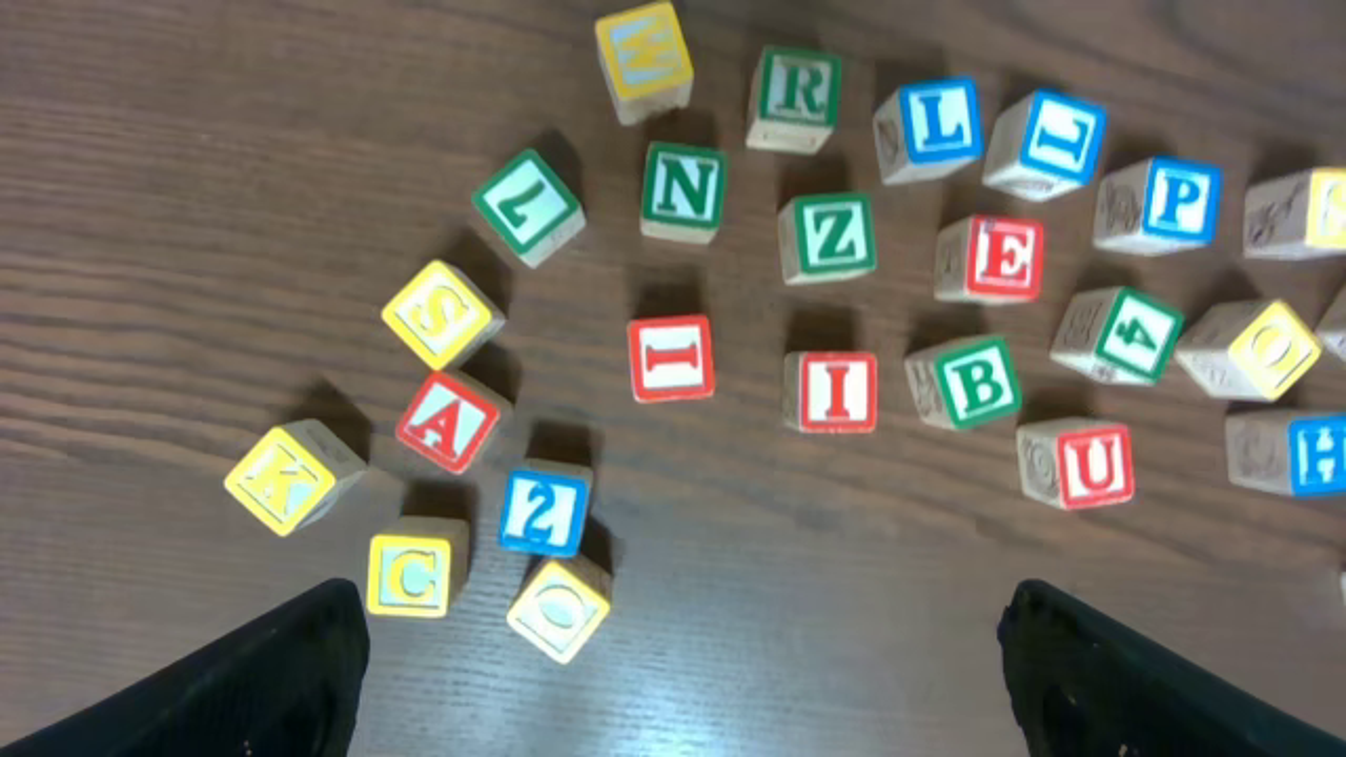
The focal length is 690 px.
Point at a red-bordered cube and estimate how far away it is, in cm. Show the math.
Location: (665, 339)
Edge pixels: (629, 362), (711, 355)
Apparent size = √((711 - 629)² + (362 - 355)²) = 82 px
Physical size ≈ 3.1 cm
Distance = focal length · physical size / apparent size = 690 · 3.1 / 82 = 26.1 cm
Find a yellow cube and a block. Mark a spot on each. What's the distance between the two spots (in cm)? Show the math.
Yellow cube: at (442, 316), depth ≈ 25.1 cm
Block: at (297, 472), depth ≈ 24.9 cm
Offset in the image plane ≈ 7.8 cm
Depth offset = 25.1 - 24.9 = 0.2 cm
Total distance = √(offset in the image plane² + depth offset²) = √(7.8² + 0.2²) = 7.8 cm
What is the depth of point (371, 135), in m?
0.277
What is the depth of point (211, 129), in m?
0.273
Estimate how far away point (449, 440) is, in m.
0.253
